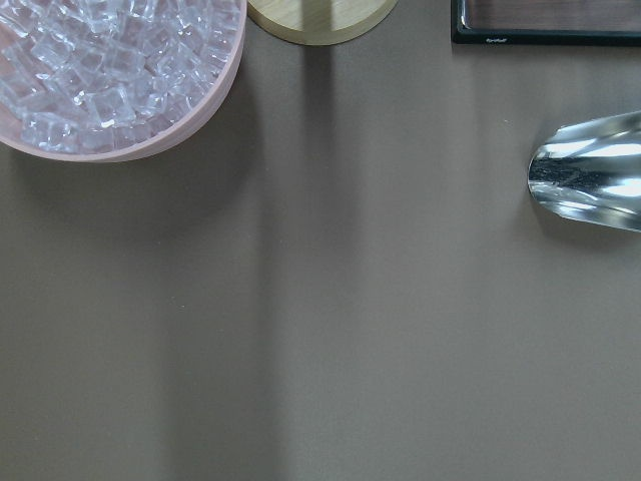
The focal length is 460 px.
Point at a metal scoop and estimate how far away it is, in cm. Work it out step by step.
Location: (591, 180)
Edge pixels: (584, 122), (584, 221)
Size in the image = 221 - 122 = 99 px
Physical size ≈ 7.6 cm
Distance from the camera = focal length · physical size / size in the image = 460 · 7.6 / 99 = 35.3 cm
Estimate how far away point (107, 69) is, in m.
0.334
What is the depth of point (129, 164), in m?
0.374
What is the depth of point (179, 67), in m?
0.314
